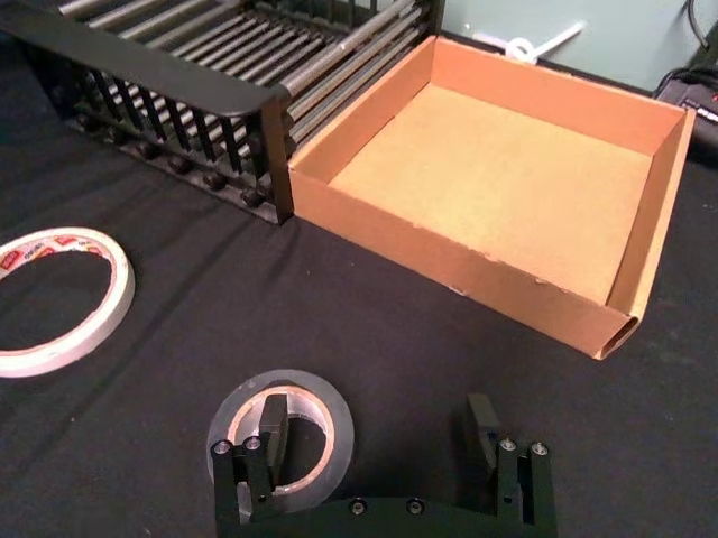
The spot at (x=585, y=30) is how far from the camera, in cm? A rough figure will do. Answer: The spot at (x=585, y=30) has a depth from the camera of 39 cm.
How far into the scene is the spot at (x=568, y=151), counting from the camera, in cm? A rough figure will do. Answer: The spot at (x=568, y=151) appears at a camera distance of 33 cm.
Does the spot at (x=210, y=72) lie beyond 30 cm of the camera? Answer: no
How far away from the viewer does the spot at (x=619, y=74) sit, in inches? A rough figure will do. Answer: Looking through the camera, the spot at (x=619, y=74) is about 16 in away.
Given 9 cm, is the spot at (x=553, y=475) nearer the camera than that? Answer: no
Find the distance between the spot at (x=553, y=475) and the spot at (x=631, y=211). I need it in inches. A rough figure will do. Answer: The distance separating the spot at (x=553, y=475) and the spot at (x=631, y=211) is roughly 8 in.
